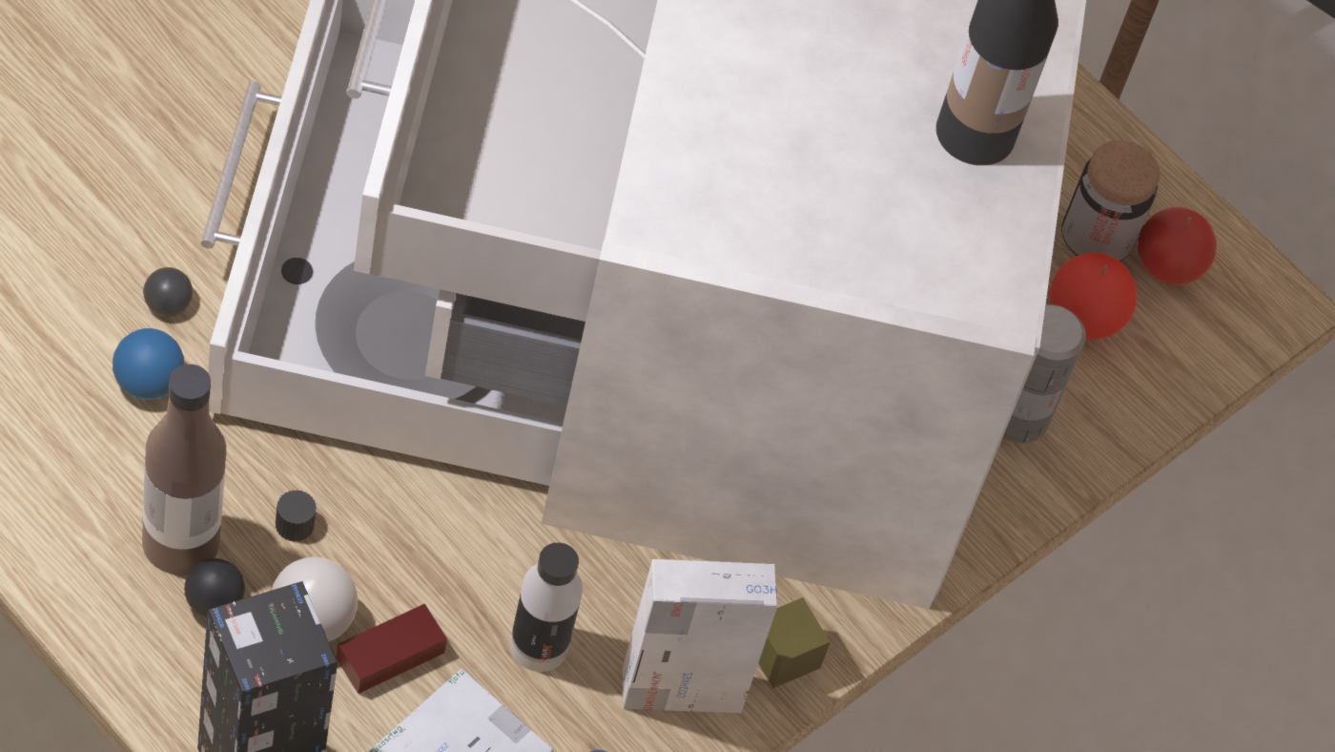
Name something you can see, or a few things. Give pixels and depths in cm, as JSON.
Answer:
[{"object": "bottle", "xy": [547, 609], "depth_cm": 271.5}, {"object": "box", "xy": [698, 636], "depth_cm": 269.2}]

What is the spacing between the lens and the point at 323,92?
304.2 centimetres

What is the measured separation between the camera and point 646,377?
105.18 inches

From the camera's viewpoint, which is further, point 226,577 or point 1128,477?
point 1128,477

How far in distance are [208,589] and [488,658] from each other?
22.3 cm

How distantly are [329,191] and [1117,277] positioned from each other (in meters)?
0.66

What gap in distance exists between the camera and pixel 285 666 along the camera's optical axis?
252.3 cm

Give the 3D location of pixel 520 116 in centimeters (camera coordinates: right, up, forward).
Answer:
(-11.2, 19.8, 276.2)

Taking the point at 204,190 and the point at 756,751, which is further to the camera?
the point at 204,190

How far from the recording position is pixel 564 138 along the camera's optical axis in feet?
9.04

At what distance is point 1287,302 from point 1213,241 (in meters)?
0.10

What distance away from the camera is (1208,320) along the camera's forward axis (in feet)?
10.07

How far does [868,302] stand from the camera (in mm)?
2572

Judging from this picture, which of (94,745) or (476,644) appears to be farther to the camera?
(94,745)

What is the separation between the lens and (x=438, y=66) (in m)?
2.78

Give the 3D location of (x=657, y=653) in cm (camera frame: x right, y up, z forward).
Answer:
(-0.8, -20.8, 271.3)

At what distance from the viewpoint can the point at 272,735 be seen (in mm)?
2584

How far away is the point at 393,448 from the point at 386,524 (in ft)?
0.20
